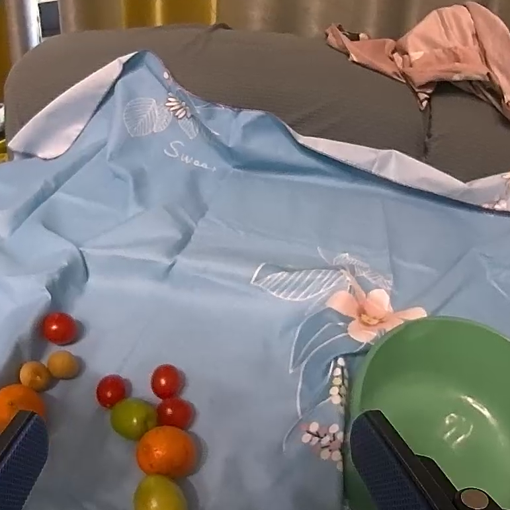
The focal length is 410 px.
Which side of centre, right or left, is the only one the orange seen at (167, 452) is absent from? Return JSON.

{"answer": "right"}

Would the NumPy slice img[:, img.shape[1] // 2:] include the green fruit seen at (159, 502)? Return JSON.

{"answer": "no"}

